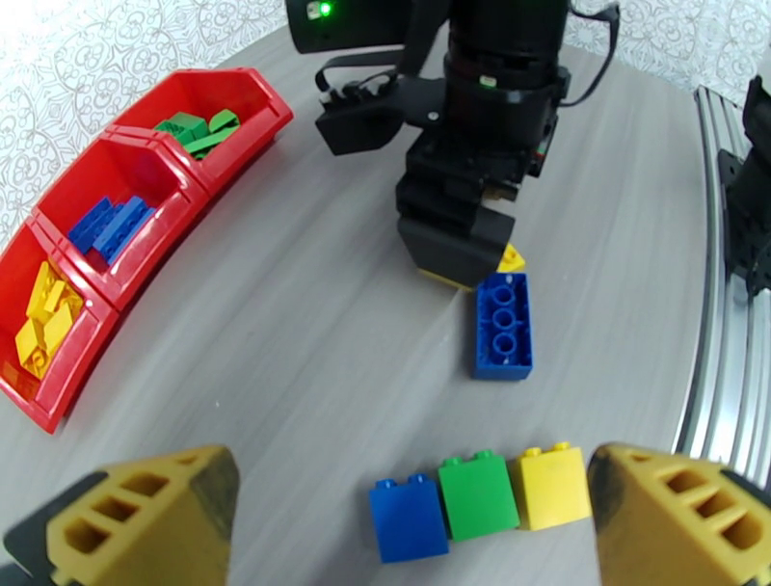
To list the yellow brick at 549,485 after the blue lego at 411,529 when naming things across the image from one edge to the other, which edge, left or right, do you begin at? left
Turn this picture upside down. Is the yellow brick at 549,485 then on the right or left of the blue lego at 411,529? left
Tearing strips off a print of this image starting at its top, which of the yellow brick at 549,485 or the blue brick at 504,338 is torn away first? the blue brick
